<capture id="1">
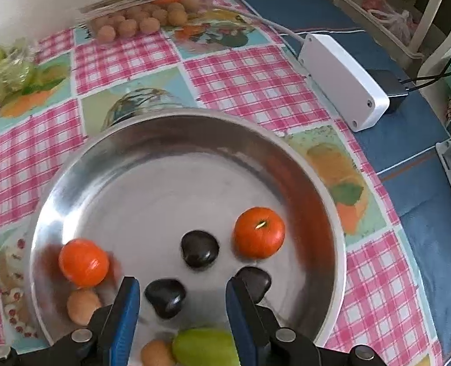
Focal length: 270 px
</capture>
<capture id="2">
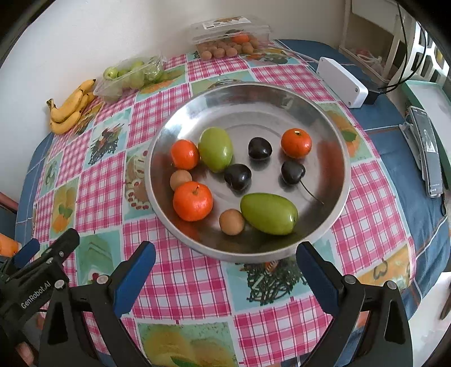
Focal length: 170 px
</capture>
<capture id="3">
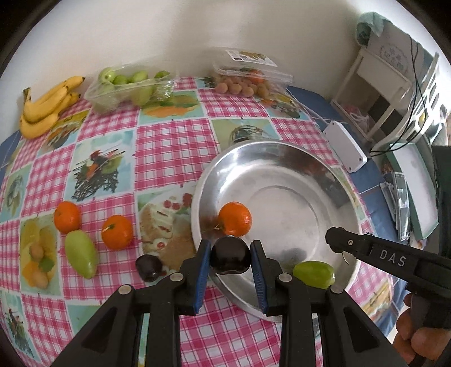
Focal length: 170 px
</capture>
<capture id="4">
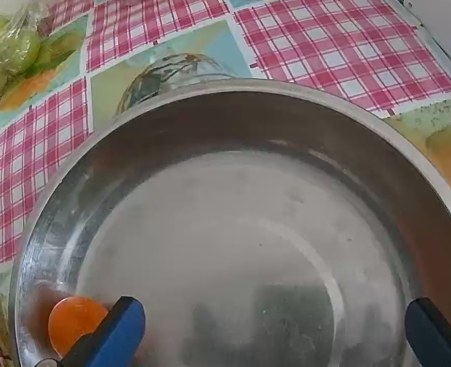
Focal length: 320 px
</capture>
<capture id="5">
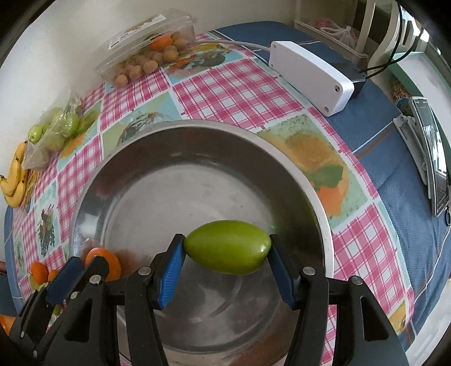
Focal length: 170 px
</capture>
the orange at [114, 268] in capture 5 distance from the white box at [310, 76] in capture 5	27 centimetres.
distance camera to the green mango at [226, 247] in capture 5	9 centimetres.
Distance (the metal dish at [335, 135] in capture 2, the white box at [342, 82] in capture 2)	15 centimetres.
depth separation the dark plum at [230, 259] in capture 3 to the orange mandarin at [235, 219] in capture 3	6 centimetres.
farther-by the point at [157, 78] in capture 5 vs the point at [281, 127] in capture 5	5 centimetres.
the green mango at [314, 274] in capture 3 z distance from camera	15 centimetres.
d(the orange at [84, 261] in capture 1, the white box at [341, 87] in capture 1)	28 centimetres.
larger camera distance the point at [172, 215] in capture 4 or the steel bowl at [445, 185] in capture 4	The point at [172, 215] in capture 4.
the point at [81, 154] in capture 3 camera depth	19 centimetres.
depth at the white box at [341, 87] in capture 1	25 centimetres.
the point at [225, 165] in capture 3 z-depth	20 centimetres.
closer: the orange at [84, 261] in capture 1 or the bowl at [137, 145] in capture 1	The orange.
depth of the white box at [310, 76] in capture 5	14 centimetres.
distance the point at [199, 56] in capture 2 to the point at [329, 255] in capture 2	48 centimetres.
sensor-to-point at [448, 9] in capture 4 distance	15 centimetres.
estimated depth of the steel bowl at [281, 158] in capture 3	24 centimetres.
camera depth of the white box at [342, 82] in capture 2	20 centimetres.
